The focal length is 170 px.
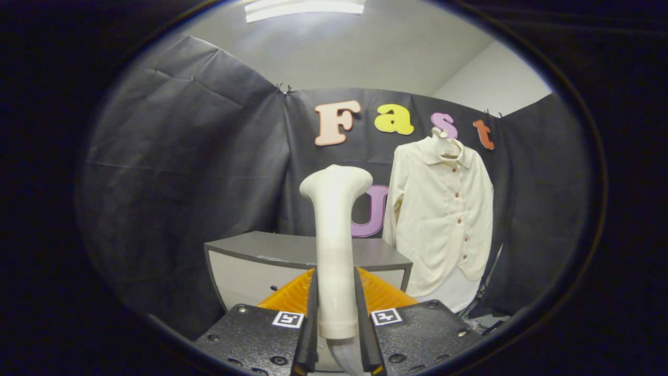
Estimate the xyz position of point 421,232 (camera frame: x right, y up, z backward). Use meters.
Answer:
(0.257, -0.133, -0.468)

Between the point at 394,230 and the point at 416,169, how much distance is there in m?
0.24

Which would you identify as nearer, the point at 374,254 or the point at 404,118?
the point at 374,254

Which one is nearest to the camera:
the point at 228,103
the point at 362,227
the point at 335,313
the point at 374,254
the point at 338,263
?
the point at 335,313

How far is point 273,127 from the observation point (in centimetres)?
79.7

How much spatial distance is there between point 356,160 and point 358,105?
397mm

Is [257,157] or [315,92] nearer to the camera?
[257,157]

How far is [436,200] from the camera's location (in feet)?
1.62

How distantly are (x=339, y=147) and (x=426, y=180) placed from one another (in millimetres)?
523

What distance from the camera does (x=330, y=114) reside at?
889 millimetres

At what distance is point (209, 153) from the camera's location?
19.06 inches

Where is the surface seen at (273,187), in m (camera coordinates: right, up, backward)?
(-0.293, 0.040, -0.740)

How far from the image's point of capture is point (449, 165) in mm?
511

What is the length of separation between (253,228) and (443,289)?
782 mm

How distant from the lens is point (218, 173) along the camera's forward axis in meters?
0.54

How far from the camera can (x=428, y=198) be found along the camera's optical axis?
0.49 metres

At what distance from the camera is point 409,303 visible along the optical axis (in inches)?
3.14

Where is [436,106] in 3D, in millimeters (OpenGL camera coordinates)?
(690, 711, -904)

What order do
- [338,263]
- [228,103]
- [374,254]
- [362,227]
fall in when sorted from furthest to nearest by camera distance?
1. [362,227]
2. [228,103]
3. [374,254]
4. [338,263]

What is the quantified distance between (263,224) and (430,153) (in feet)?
2.42

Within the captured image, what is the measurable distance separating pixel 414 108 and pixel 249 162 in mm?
1034

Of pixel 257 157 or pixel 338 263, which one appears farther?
pixel 257 157

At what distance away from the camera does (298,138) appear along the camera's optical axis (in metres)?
0.89
